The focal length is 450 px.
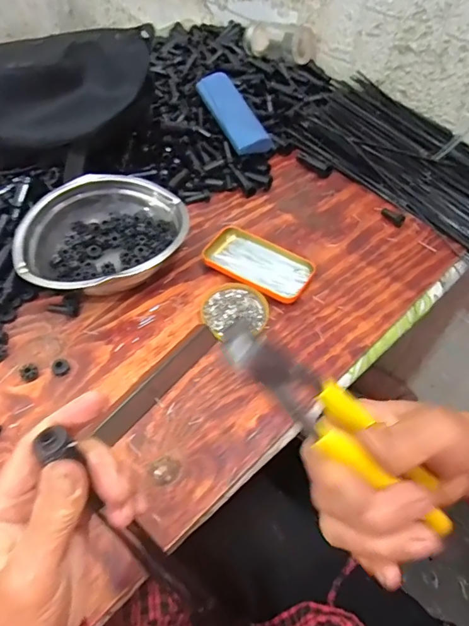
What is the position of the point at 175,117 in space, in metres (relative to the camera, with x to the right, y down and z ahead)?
(-0.098, -0.324, 0.737)

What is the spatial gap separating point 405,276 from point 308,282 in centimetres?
14.8

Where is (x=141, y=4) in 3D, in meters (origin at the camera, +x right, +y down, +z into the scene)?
(-0.268, -0.890, 1.285)

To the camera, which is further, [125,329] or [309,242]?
[309,242]

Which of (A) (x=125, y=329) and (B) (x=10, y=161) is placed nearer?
(A) (x=125, y=329)

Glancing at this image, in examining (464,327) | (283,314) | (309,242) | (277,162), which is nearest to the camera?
(283,314)

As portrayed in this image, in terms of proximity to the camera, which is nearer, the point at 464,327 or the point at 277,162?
the point at 277,162

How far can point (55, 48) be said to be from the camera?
0.606 meters

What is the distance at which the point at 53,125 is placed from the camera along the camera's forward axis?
64.2 cm

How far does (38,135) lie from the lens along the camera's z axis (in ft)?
2.111

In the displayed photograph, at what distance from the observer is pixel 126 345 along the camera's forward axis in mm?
541

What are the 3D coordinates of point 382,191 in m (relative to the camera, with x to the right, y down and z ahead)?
(0.241, -0.197, 0.724)

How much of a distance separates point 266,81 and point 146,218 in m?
0.420

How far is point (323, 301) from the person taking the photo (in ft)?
1.936

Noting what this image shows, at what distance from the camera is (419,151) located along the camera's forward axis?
0.755 meters

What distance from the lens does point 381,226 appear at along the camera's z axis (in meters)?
0.676

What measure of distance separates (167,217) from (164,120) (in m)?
0.186

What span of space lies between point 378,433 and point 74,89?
24.85 inches

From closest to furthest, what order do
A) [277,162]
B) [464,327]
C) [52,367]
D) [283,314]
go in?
[52,367] → [283,314] → [277,162] → [464,327]

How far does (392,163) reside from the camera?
74.0cm

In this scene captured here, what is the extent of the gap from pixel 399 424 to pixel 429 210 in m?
0.575

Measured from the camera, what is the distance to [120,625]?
1.703 feet

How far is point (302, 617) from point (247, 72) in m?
0.894
